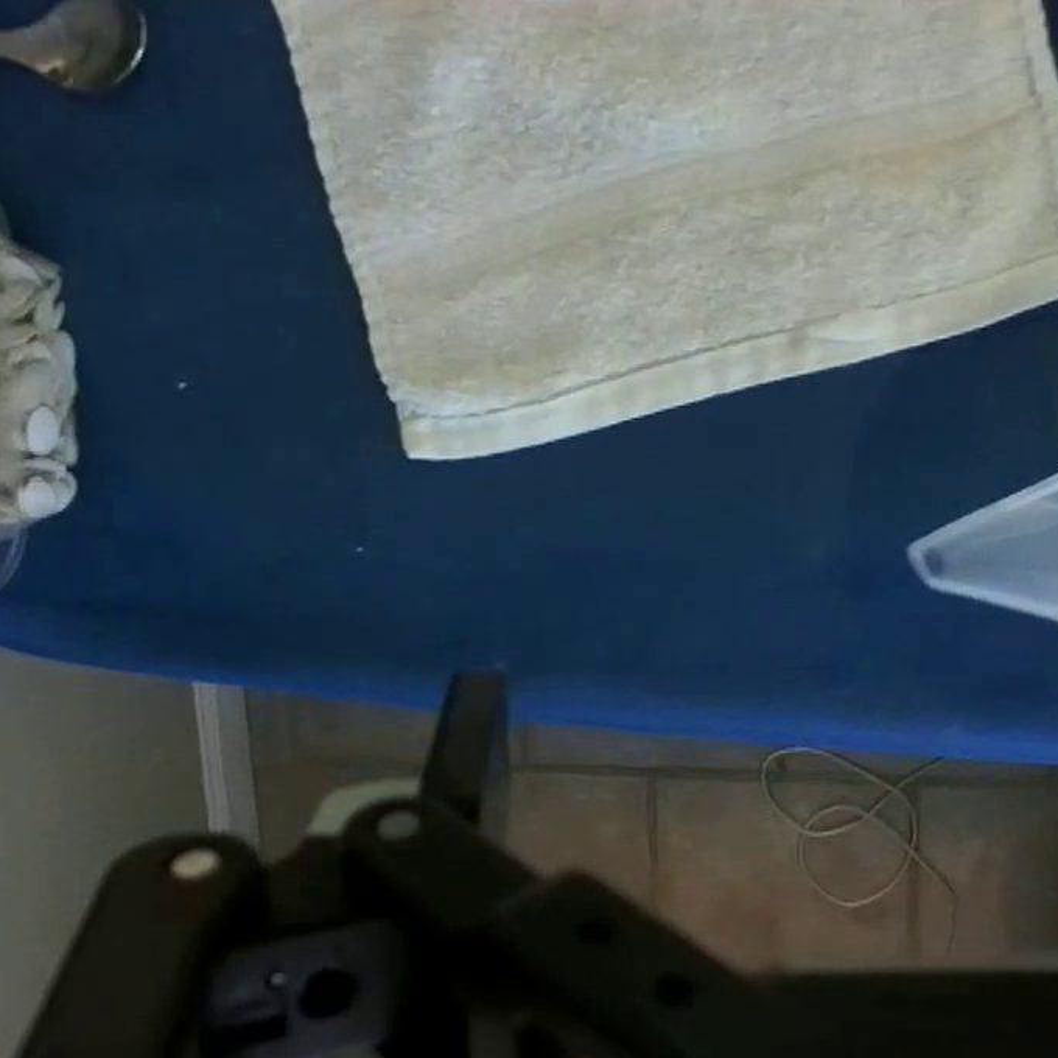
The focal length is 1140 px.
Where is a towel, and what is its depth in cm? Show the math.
Location: (690, 199)
Endpoints: (343, 238), (1051, 61)
Size in pixels = √((1051 − 343)² + (238 − 61)²) = 730 px
Physical size ≈ 23.7 cm
Depth = focal length × physical size ÷ size in pixels = 1140 × 23.7 ÷ 730 = 37.0 cm
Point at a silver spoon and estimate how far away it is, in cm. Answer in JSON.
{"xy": [73, 52], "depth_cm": 39.6}
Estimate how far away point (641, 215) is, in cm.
37.9
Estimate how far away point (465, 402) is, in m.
0.396
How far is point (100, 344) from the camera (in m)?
0.419
